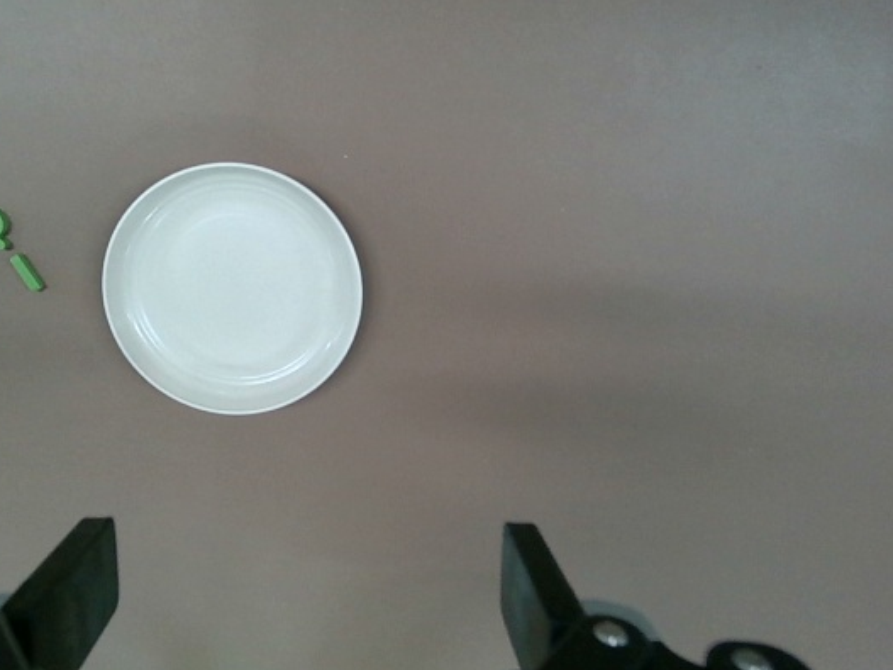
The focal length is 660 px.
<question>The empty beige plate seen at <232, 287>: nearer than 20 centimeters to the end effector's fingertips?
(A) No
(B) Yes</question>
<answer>(A)</answer>
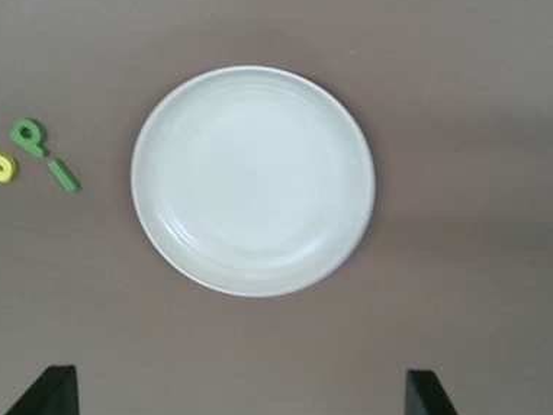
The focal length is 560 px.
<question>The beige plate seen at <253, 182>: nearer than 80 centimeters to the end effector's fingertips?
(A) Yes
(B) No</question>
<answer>(A)</answer>
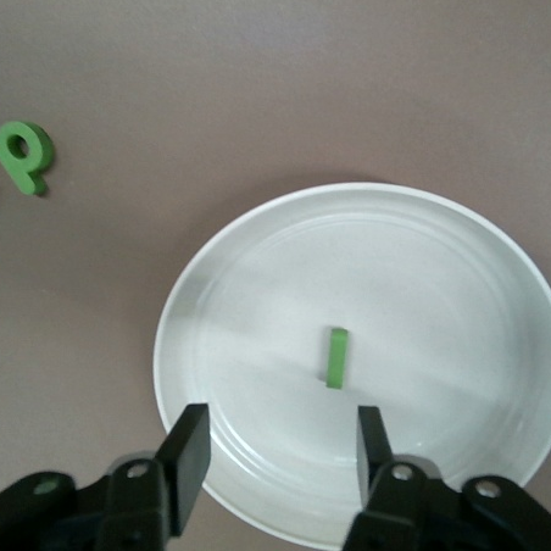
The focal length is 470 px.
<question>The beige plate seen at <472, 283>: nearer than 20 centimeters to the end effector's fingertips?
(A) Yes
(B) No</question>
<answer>(A)</answer>
